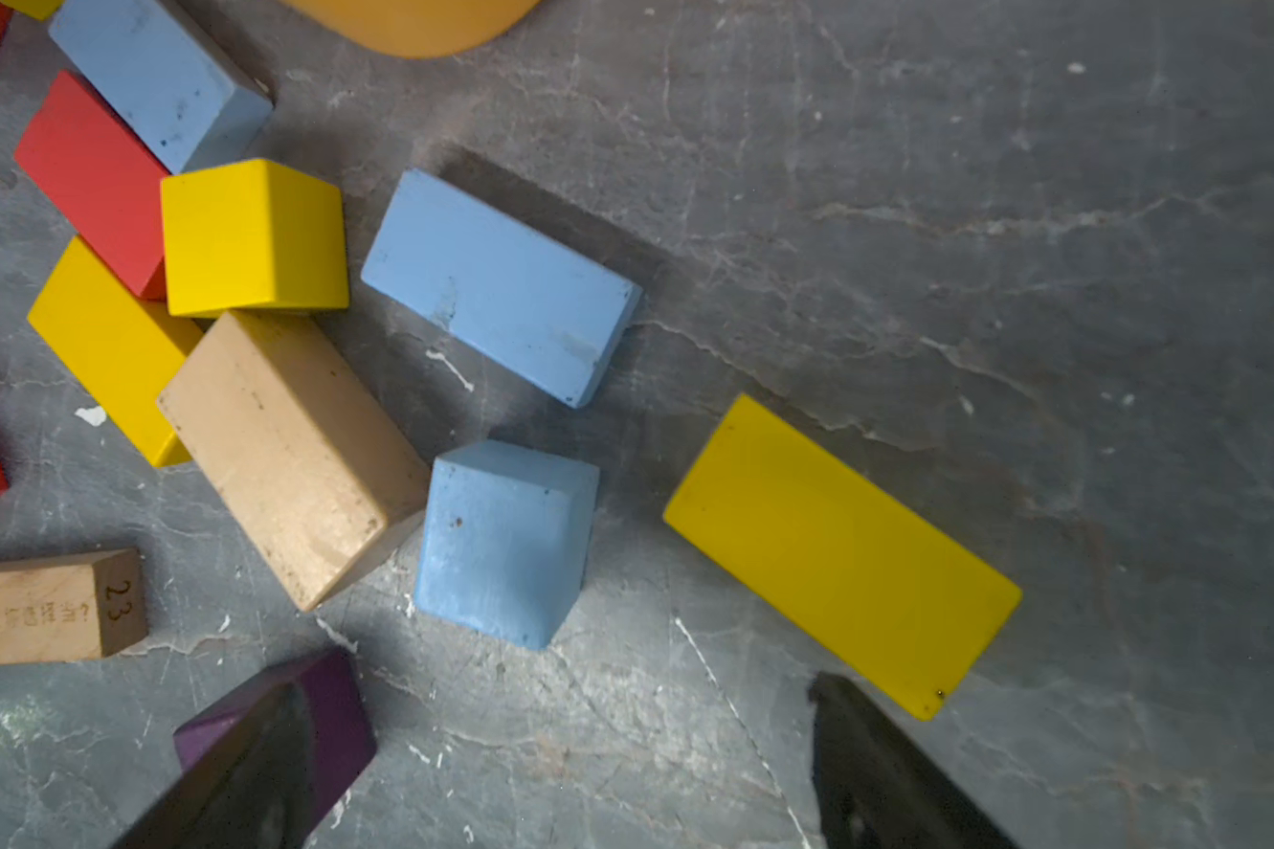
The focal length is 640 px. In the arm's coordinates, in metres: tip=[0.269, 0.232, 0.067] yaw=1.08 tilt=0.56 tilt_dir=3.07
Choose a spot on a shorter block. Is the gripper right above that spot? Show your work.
Shorter block: at (511, 507)
Where the gripper would land: (622, 585)
Error right in the picture ≈ -0.018 m
Error up in the picture ≈ 0.022 m
Picture right, in the arm's axes = (cos(yaw), sin(yaw)) = (cos(1.08), sin(1.08)) = (0.471, 0.882)
Picture up, in the arm's axes = (-sin(yaw), cos(yaw)) = (-0.882, 0.471)
Move = error right × picture right + error up × picture up = -0.018 × (0.471, 0.882) + 0.022 × (-0.882, 0.471) = (-0.028, -0.006) m
New position = tip + move = (0.269, 0.232) + (-0.028, -0.006) = (0.241, 0.226) m
Distance to move = √((-0.028)² + (-0.006)²) = 0.029 m
Lined up (within 0.02 m)? 0.029 ≥ 0.02, so no
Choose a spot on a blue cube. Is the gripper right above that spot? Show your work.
Blue cube: at (504, 288)
Where the gripper would land: (622, 585)
Error right in the picture ≈ -0.024 m
Error up in the picture ≈ 0.064 m
Picture right, in the arm's axes = (cos(yaw), sin(yaw)) = (cos(1.08), sin(1.08)) = (0.471, 0.882)
Picture up, in the arm's axes = (-sin(yaw), cos(yaw)) = (-0.882, 0.471)
Move = error right × picture right + error up × picture up = -0.024 × (0.471, 0.882) + 0.064 × (-0.882, 0.471) = (-0.068, 0.009) m
New position = tip + move = (0.269, 0.232) + (-0.068, 0.009) = (0.201, 0.241) m
Distance to move = √((-0.068)² + 0.009²) = 0.069 m
Lined up (within 0.02 m)? 0.069 ≥ 0.02, so no
